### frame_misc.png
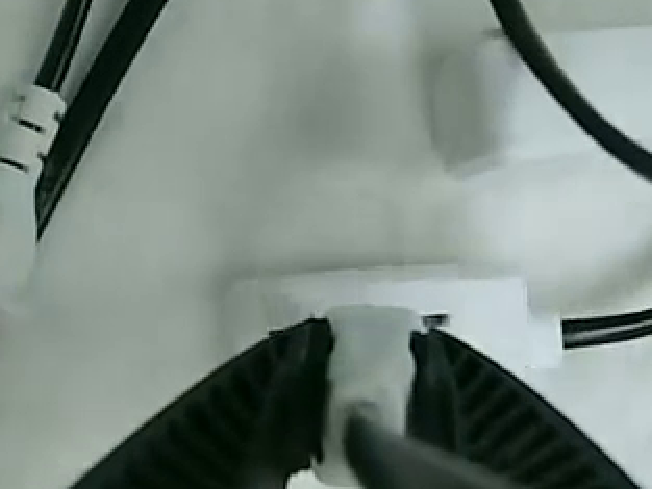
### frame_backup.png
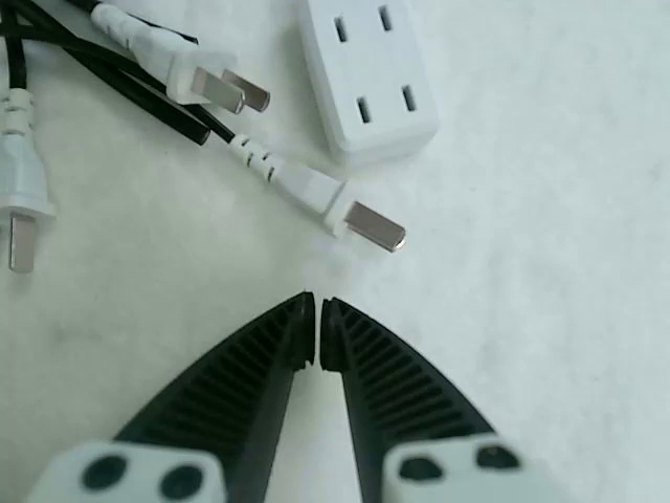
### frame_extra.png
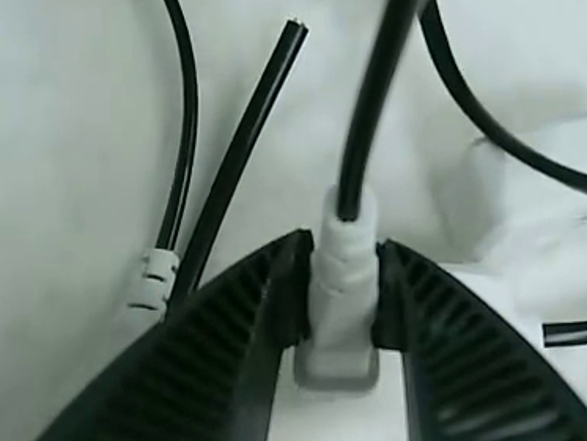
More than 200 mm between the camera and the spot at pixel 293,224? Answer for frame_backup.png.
no
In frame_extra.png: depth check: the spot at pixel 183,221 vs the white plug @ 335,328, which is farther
It would be the spot at pixel 183,221.
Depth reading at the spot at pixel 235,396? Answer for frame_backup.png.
It's 94 mm away.
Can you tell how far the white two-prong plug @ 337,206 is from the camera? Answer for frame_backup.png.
Approximately 136 mm.
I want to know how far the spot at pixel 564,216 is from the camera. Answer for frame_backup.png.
143 mm from the camera.
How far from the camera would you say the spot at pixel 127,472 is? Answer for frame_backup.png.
Its depth is about 71 mm.
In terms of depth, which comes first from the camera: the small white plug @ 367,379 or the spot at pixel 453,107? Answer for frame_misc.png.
The small white plug @ 367,379 is closer.
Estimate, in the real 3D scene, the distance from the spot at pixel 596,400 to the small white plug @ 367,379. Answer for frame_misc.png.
Somewhere around 69 mm.
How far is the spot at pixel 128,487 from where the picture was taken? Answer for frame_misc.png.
Depth: 99 mm.
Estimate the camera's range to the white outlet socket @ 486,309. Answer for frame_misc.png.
It's 170 mm away.
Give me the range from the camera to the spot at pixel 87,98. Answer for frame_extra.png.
About 178 mm.
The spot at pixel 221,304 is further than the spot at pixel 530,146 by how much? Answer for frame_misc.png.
by 26 mm
